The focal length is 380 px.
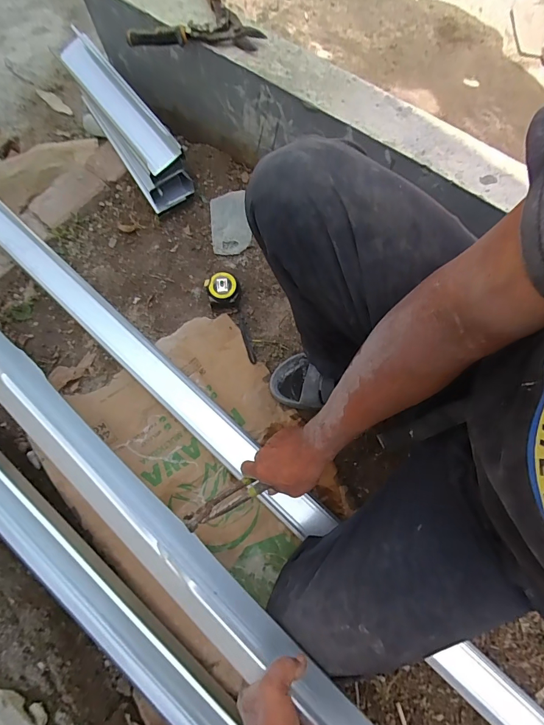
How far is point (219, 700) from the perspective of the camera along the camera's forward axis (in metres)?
0.532

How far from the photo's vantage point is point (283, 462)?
0.493m

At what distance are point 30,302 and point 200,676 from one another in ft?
2.563

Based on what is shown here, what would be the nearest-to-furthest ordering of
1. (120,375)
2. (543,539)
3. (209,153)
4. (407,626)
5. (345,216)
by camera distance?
(543,539) < (345,216) < (407,626) < (120,375) < (209,153)

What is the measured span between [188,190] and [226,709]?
3.094 feet

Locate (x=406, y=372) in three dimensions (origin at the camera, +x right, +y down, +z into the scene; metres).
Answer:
(0.127, 0.010, 0.356)

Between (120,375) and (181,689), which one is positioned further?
(120,375)

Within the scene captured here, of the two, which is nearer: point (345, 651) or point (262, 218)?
point (262, 218)

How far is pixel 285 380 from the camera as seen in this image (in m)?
0.750

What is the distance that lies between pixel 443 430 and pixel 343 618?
0.271 meters

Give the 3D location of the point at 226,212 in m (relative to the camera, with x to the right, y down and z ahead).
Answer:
(-0.100, -0.330, 0.852)

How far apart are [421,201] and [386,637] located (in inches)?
19.60

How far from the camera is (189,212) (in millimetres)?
883

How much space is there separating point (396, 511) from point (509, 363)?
0.232 m

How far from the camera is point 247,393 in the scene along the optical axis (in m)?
0.751

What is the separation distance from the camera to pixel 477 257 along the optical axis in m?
0.276

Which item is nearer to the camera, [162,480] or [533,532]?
[533,532]

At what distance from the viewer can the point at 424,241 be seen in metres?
0.379

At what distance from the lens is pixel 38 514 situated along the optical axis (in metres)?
0.588

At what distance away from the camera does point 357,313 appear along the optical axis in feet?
1.341

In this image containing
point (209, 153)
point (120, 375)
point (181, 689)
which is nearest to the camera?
point (181, 689)

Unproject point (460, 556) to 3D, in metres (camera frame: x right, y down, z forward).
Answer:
(0.219, 0.226, 0.428)

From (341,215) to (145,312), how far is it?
56.2 cm
